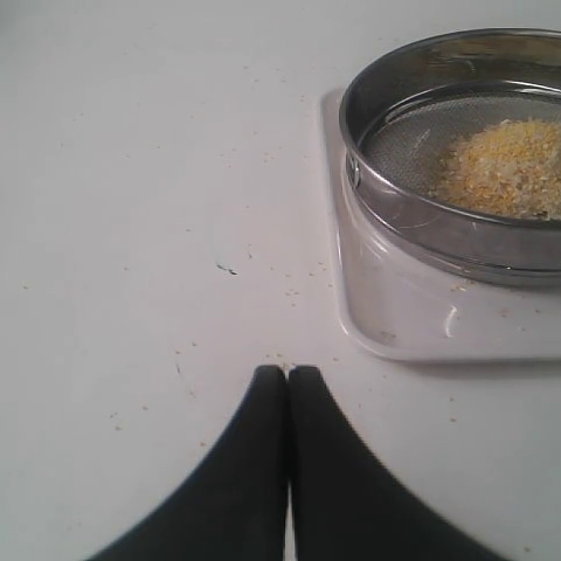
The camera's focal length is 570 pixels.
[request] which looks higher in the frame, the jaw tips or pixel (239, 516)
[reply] the jaw tips
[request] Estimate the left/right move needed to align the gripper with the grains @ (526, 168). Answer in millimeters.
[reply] 143 millimeters to the right
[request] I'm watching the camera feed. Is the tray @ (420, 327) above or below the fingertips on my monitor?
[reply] above
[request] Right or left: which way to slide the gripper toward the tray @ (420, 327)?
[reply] right
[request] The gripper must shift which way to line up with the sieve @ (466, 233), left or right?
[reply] right
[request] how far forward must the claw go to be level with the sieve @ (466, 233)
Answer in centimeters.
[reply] 16.7 centimeters
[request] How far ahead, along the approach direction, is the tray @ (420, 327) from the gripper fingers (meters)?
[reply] 0.157 meters
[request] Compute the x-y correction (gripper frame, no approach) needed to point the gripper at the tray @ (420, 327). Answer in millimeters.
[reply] 70 millimeters to the right, then 64 millimeters down
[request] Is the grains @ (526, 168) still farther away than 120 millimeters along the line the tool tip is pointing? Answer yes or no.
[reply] yes
